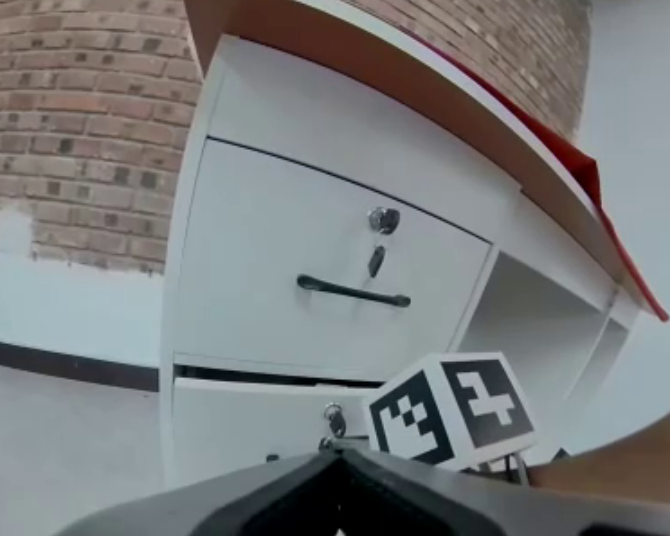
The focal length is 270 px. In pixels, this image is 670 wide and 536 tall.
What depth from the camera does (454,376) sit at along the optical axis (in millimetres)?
135

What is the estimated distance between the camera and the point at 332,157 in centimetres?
21.5

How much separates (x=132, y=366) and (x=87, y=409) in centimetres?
19.3

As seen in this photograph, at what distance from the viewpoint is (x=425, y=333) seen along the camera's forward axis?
0.963 feet

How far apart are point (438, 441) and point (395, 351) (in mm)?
170

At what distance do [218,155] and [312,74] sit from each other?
0.093m

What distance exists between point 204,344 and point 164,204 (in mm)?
611

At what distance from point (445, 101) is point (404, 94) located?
3.3 cm

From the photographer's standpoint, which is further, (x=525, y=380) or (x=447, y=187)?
(x=525, y=380)

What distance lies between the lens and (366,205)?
23.4cm

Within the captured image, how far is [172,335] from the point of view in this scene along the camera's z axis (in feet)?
0.663

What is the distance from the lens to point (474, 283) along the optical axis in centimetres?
29.9

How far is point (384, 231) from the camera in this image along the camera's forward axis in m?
0.217

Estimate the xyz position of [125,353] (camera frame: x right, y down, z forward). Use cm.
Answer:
(-62.3, 22.9, 65.4)

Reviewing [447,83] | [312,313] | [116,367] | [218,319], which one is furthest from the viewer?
[116,367]

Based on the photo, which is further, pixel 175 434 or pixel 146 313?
pixel 146 313

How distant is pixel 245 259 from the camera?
211 mm

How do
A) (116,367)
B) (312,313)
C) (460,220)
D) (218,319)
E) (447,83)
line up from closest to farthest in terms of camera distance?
1. (447,83)
2. (218,319)
3. (312,313)
4. (460,220)
5. (116,367)

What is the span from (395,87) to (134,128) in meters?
0.718

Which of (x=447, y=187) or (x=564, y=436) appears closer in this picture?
(x=447, y=187)

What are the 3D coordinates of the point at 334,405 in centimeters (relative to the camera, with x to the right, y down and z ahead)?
(-0.1, 14.2, 25.7)

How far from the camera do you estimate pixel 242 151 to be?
0.632ft

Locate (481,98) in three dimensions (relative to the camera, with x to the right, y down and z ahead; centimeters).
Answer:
(10.5, -12.8, 17.7)
